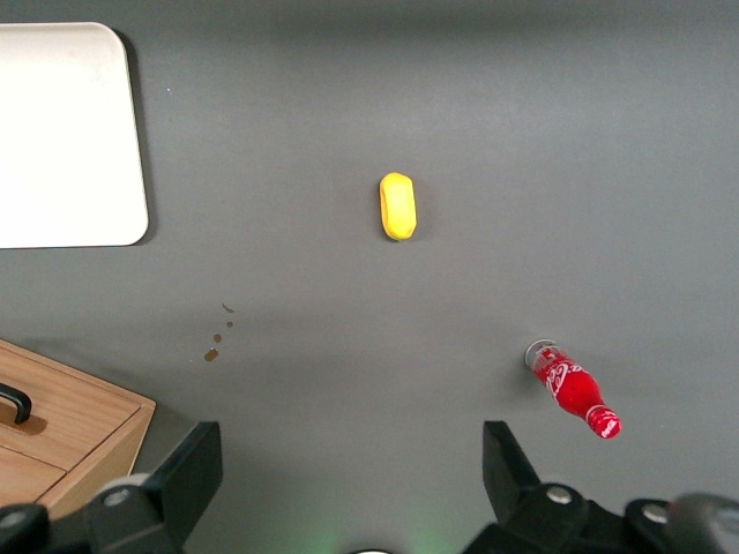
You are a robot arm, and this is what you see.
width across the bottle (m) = 0.05
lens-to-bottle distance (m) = 0.49
